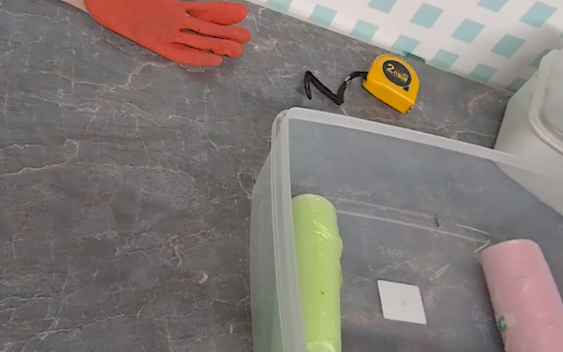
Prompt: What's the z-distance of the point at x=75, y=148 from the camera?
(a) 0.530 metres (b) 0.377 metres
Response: b

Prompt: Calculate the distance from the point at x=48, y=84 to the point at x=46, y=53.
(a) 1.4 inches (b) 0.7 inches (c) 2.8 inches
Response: a

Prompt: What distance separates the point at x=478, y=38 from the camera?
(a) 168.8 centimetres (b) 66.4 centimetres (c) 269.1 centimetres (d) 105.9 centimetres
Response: b

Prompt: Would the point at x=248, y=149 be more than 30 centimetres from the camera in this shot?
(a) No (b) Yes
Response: b

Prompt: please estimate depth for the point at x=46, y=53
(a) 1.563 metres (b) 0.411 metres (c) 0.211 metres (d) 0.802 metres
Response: b

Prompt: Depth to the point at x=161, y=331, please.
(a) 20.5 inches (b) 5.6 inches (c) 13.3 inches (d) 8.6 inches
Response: c

